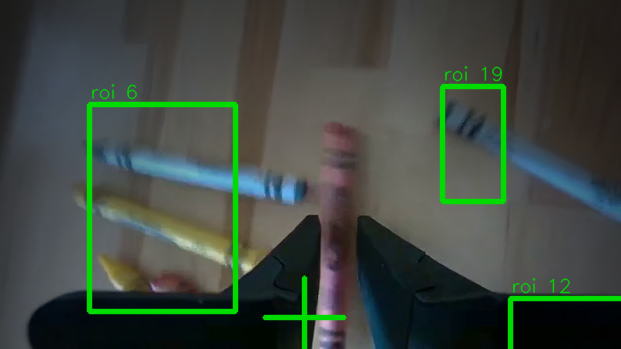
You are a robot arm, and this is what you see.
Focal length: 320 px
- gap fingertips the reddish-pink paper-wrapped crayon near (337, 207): 0.01 m
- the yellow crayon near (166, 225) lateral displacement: 0.07 m left
